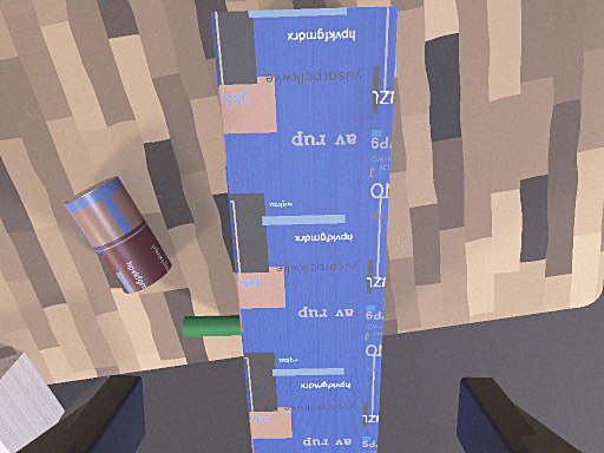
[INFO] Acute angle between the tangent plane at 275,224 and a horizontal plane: 0°
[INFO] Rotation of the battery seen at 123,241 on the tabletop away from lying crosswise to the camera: 66°
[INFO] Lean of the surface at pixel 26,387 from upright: 0°
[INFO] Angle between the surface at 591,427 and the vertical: 90°
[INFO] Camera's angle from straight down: 23°
